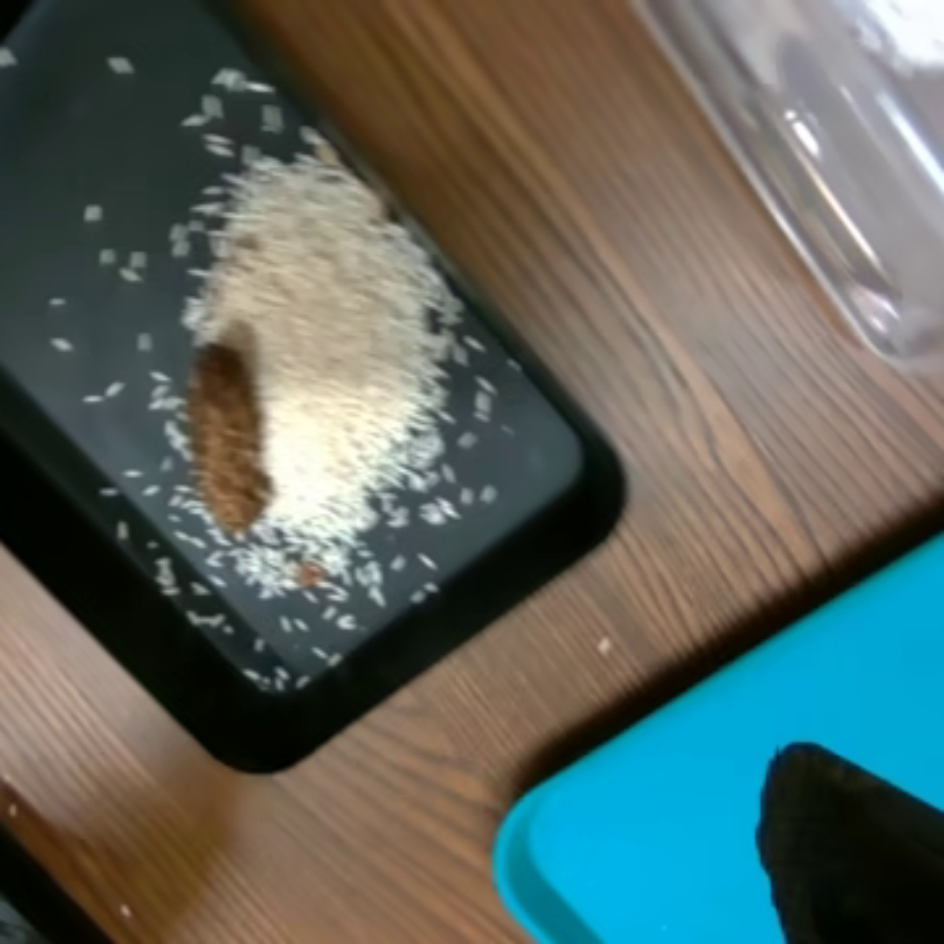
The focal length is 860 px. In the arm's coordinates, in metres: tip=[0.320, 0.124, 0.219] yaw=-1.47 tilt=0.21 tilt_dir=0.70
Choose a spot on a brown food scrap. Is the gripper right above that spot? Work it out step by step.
Brown food scrap: pixel (226, 418)
Going straight down, the gripper lands at: (431, 401)
Offset right in the image ≈ -0.070 m
Offset up in the image ≈ -0.005 m
Image right, in the arm's axes = (cos(yaw), sin(yaw)) = (cos(-1.47), sin(-1.47)) = (0.101, -0.995)
Image up, in the arm's axes = (-sin(yaw), cos(yaw)) = (0.995, 0.101)
Move = offset right × image right + offset up × image up = -0.070 × (0.101, -0.995) + (-0.005) × (0.995, 0.101) = (-0.012, 0.069) m
Goal = tip + move = (0.320, 0.124) + (-0.012, 0.069) = (0.308, 0.193) m
Length of the move = √((-0.012)² + 0.069²) = 0.070 m
Lined up (within 0.02 m)? 0.070 ≥ 0.02, so no
